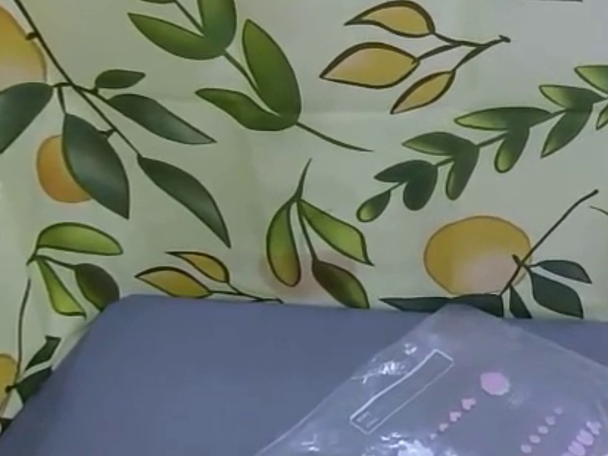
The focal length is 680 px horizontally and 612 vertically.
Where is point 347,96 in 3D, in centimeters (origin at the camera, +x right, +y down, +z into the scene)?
(3.6, -12.4, 58.4)

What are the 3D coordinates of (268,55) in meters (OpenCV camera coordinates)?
(-0.028, -0.156, 0.573)

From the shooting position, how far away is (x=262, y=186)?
0.681 m

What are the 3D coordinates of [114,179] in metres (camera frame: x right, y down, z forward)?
(-0.175, -0.055, 0.727)

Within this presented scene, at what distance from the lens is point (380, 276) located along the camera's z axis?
742 mm

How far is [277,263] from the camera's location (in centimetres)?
75.1

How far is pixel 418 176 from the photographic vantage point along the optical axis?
0.637 m

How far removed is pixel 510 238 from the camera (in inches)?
26.19

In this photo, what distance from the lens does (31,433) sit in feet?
2.234

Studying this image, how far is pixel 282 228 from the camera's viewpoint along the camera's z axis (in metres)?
0.713

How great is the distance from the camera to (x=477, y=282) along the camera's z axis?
71.2cm

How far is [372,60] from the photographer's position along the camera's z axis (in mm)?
552

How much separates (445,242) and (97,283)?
1.210 ft
